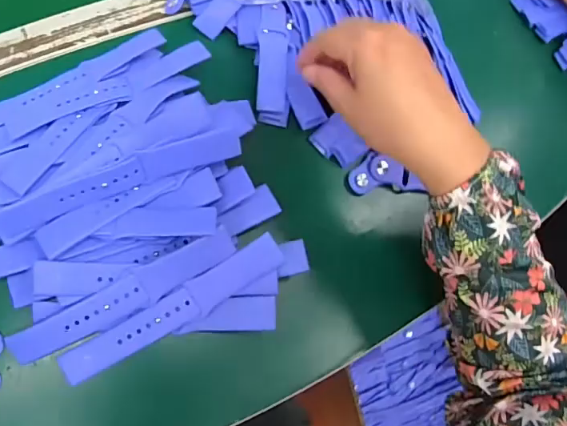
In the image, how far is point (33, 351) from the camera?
27.1 centimetres

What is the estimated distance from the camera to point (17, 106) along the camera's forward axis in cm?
31.0

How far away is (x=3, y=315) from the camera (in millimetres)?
278

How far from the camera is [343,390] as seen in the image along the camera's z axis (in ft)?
1.896

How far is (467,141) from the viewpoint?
26.9 cm

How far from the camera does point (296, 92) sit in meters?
0.372

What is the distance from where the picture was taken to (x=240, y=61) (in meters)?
0.391

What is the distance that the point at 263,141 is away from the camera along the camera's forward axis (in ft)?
1.507
